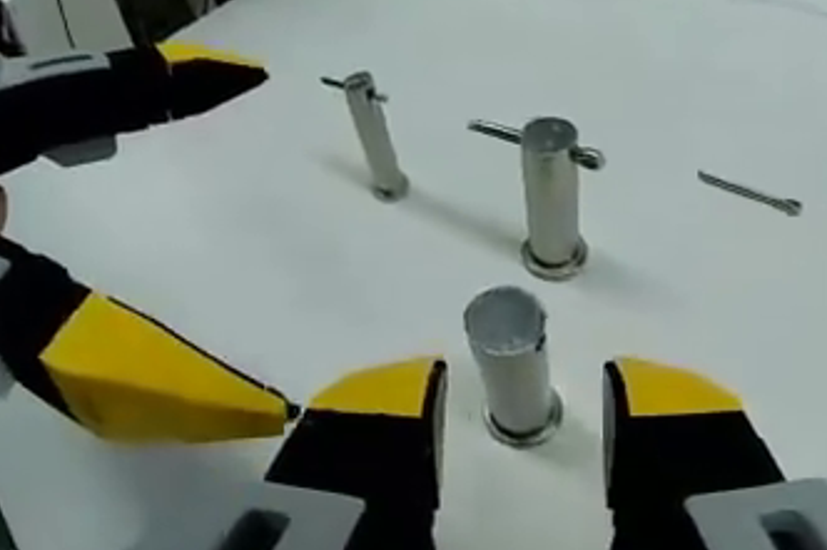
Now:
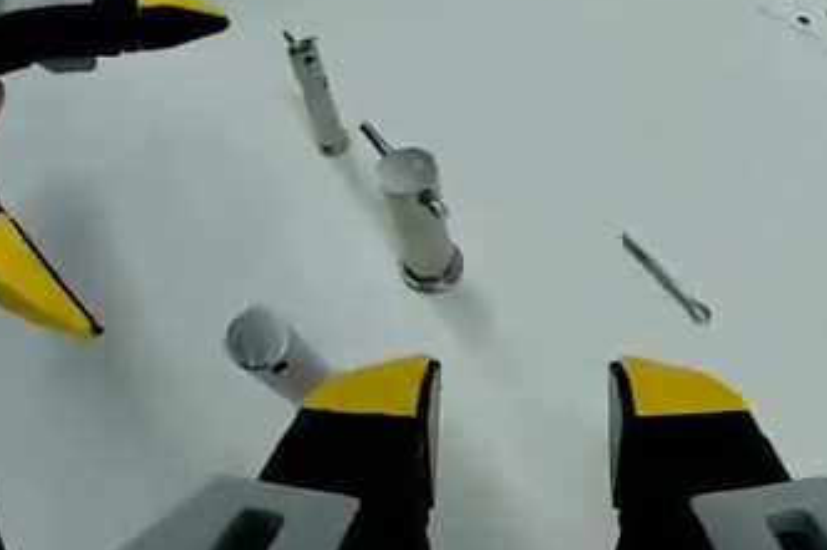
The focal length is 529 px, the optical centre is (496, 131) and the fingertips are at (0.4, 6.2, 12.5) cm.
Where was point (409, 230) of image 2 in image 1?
[543, 212]
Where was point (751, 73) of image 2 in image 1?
[720, 34]
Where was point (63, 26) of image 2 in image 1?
[79, 96]
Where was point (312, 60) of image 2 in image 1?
[372, 95]
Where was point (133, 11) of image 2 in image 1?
[162, 69]
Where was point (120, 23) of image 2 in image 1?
[146, 88]
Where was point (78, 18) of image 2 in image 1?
[96, 85]
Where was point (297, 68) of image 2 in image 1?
[355, 106]
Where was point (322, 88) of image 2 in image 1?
[380, 126]
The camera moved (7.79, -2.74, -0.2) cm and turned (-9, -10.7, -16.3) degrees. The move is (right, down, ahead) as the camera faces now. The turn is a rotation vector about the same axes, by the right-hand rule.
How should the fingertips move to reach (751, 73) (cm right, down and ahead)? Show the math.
Match in image 1: (720, 34)
Lens distortion: significant, but it mostly cancels in the depth
Corrected for the turn = (720, 34) rotated by (9, 10.7, 16.3) degrees = (893, 23)
Parallax in x = 893 - 751 = 142 px
Pixels from centre = 893 - 496 = 397 px
Depth = (focal length · move right - pixels from centre · move ahead) / parallax = (529 · 7.79 - 397 · (-0.2)) / 142 = (4120.91 - (-79.4)) / 142 = 4200.31 / 142 = 29.6 cm
Right of the camera ≈ 15.6 cm
Down from the camera ≈ -3.5 cm
Offset = (right, down, depth) - fingertips = (15.6, -3.5, 29.6) - (0.4, 6.2, 12.5) = (15.2, -9.7, 17.1) cm
Between the fingers? no
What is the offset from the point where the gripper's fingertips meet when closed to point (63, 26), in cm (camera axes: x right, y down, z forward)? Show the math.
Match in image 1: (79, 96)
Lens distortion: too large to triangulate
Depth by eye ≈ 16.9 cm
Right of the camera ≈ -18.9 cm
Down from the camera ≈ -4.6 cm
Offset = (right, down, depth) - fingertips = (-18.9, -4.6, 16.9) - (0.4, 6.2, 12.5) = (-19.3, -10.8, 4.4) cm
Between the fingers? no
